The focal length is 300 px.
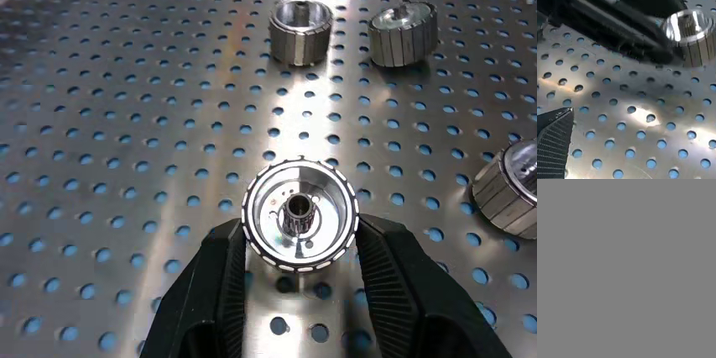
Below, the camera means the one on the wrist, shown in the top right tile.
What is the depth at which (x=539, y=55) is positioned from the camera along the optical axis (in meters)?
0.26

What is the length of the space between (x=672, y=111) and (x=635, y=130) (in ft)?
0.10

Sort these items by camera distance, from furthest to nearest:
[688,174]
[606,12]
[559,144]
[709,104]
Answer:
1. [709,104]
2. [688,174]
3. [606,12]
4. [559,144]

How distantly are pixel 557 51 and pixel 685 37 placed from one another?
0.426ft

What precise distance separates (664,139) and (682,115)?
24 mm

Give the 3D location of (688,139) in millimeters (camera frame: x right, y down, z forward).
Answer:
(43, 35, 205)

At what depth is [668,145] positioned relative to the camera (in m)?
0.20

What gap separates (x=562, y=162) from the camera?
0.09 metres

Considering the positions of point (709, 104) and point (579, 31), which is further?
point (709, 104)

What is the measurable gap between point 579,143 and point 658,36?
0.302ft

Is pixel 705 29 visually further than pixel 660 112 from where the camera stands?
No

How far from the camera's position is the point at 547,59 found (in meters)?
0.26

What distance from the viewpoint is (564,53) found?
0.856 ft

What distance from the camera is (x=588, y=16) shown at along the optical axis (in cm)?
15.8

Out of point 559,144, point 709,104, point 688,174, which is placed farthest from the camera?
point 709,104

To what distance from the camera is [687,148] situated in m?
0.20

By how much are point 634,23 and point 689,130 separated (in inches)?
3.52

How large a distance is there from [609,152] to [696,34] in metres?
0.10

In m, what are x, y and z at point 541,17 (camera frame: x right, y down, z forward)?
(-0.050, -0.043, 0.175)

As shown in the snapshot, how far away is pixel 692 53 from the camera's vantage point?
0.18 metres

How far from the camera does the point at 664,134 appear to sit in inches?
8.18

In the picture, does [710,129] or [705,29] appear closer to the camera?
[705,29]

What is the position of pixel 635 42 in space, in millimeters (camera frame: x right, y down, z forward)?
(5, -27, 168)
